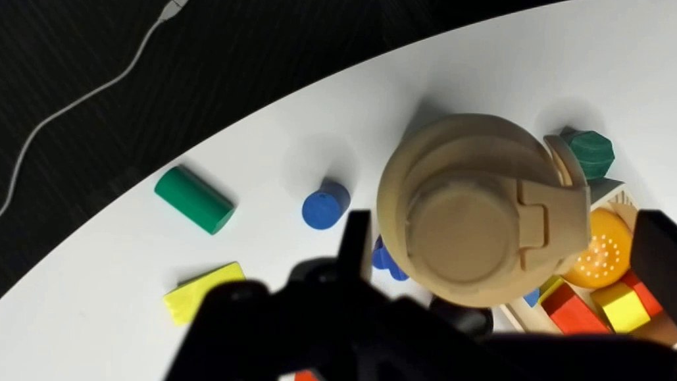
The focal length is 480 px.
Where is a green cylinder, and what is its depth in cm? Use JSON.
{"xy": [185, 191], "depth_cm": 40.4}
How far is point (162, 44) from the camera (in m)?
1.175
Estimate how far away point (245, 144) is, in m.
0.424
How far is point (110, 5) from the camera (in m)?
1.162
